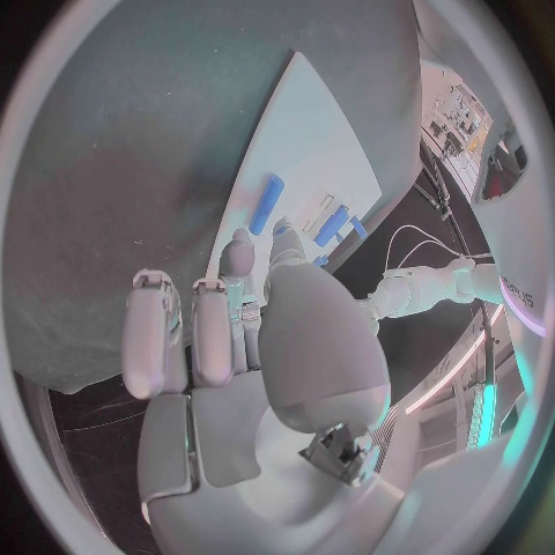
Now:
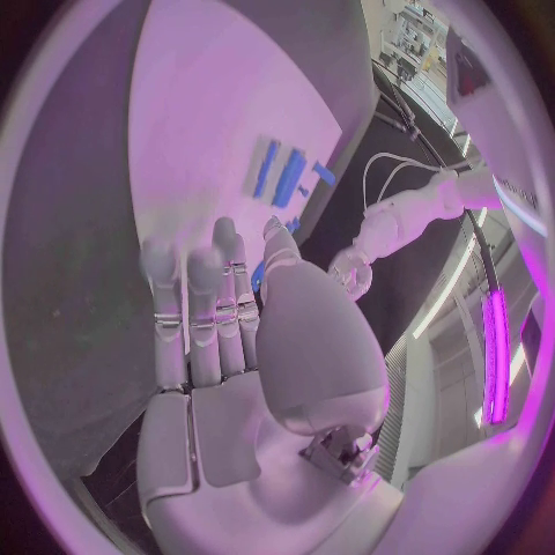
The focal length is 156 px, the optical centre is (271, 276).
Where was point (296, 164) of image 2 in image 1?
[340, 216]
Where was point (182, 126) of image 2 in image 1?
[279, 164]
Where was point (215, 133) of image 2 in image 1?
[295, 177]
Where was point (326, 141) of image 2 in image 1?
[366, 202]
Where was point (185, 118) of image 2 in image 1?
[283, 160]
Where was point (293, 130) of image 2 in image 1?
[343, 188]
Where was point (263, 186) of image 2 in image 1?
[311, 225]
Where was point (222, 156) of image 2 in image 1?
[293, 193]
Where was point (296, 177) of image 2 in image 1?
[338, 226]
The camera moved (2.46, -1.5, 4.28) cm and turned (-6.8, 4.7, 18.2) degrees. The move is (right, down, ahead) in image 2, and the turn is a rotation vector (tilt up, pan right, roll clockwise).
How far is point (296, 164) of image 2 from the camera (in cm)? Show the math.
Match in image 1: (340, 216)
Lens distortion: too large to triangulate
Depth ≈ 16.4 cm
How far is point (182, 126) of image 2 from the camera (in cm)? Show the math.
Match in image 1: (279, 164)
Lens distortion: too large to triangulate
Depth ≈ 6.8 cm
